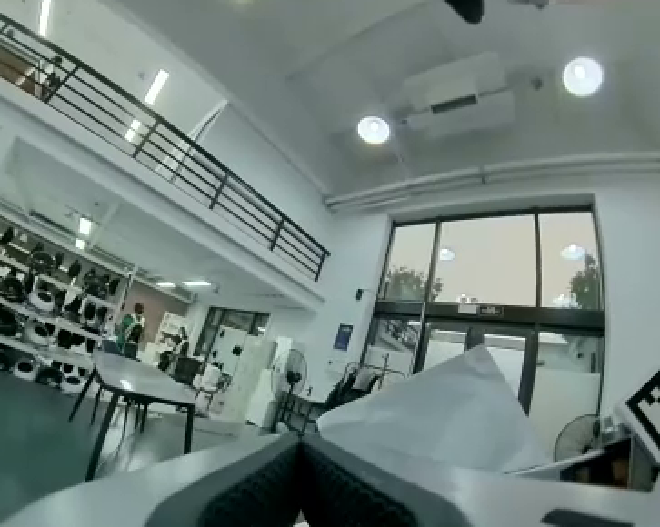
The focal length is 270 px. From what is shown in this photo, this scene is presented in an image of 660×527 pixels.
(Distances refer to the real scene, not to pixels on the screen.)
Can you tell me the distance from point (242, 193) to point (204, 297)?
3419 mm

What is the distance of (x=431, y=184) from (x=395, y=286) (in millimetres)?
1873

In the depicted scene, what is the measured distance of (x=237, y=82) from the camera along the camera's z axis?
157.10 inches

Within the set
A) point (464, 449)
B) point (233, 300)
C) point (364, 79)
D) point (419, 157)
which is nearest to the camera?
point (464, 449)

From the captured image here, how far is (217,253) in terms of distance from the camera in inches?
144.35

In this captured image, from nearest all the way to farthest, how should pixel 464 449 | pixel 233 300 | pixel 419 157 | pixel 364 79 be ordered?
pixel 464 449 → pixel 364 79 → pixel 419 157 → pixel 233 300

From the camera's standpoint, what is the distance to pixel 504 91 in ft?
10.648

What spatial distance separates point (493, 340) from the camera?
3.475 metres

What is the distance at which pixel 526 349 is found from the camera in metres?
3.165

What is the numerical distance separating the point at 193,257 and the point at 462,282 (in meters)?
4.312

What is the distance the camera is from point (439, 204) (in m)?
4.697

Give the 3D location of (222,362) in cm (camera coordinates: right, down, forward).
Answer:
(-260.7, 240.5, 606.8)

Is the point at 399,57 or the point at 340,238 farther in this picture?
the point at 340,238

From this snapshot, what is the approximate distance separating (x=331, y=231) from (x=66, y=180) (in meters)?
4.815

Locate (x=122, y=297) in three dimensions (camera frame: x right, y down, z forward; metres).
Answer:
(-2.356, 0.327, 2.596)

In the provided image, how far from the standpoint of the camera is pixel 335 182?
5.841 metres

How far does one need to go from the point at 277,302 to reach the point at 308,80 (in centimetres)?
431.1

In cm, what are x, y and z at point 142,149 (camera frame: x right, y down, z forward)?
(-228.5, -150.9, 291.1)

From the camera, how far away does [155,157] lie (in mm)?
3265

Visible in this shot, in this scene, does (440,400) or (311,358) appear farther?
(311,358)

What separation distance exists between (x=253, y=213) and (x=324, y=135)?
238.4 centimetres

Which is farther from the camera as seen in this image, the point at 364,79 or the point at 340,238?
the point at 340,238

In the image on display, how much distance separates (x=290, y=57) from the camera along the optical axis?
13.524 ft
